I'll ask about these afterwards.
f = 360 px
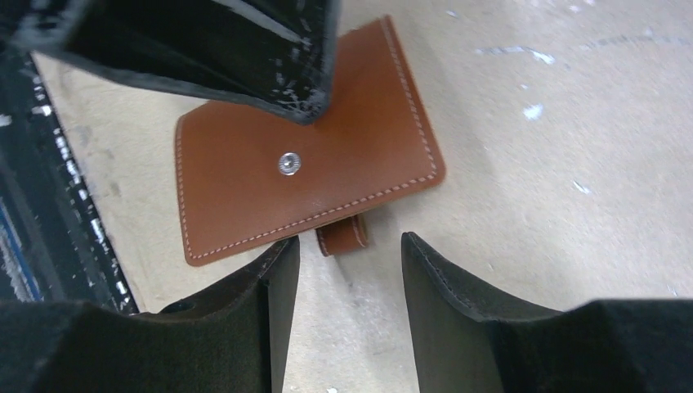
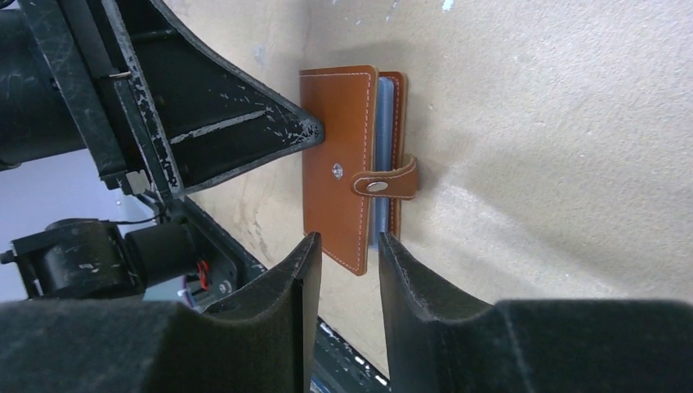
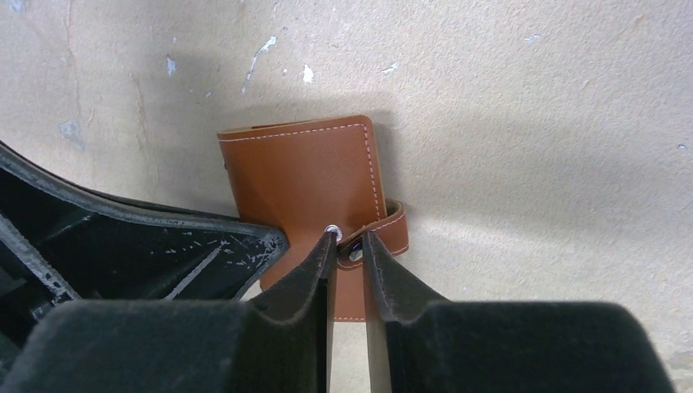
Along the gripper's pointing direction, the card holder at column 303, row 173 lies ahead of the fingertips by three centimetres.
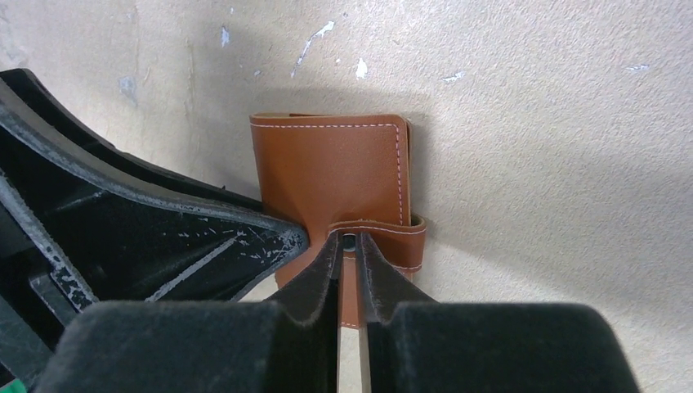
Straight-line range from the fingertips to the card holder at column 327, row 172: three centimetres.
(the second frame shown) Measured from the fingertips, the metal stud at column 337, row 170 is five centimetres away.
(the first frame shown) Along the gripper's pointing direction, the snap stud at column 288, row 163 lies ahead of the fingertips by two centimetres.
